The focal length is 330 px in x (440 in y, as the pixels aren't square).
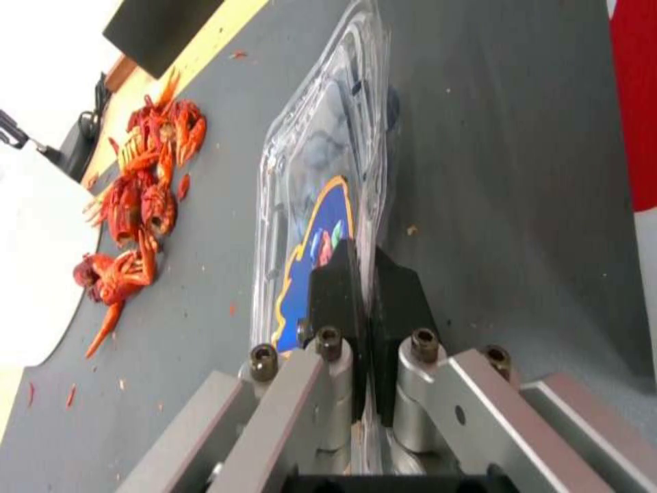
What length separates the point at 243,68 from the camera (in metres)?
0.342

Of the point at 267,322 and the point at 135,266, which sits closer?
the point at 267,322

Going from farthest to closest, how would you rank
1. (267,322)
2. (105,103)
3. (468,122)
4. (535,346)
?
(105,103) → (267,322) → (468,122) → (535,346)

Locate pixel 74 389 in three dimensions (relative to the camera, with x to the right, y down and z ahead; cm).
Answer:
(-27.0, 10.9, 35.4)

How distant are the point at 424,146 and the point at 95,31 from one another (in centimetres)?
67.6

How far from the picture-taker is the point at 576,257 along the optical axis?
0.413 feet

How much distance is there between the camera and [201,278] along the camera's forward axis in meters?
0.272

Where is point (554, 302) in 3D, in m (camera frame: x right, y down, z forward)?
(0.086, 0.014, 0.126)

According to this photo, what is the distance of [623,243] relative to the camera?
0.391 ft

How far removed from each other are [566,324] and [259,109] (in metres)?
0.257

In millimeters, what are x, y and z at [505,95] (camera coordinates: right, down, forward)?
(86, -58, 161)

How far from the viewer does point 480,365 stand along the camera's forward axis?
7.4cm

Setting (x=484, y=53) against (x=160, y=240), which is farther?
(x=160, y=240)

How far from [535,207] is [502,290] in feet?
0.098

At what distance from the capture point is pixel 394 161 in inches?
7.36

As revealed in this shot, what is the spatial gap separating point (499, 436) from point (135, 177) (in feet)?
1.371

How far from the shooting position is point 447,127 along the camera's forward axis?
176 millimetres

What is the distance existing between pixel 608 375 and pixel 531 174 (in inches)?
2.57

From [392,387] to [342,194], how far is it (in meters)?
0.073

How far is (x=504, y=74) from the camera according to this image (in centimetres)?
16.5

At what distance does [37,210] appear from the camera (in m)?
0.380

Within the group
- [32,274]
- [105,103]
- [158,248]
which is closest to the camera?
[158,248]
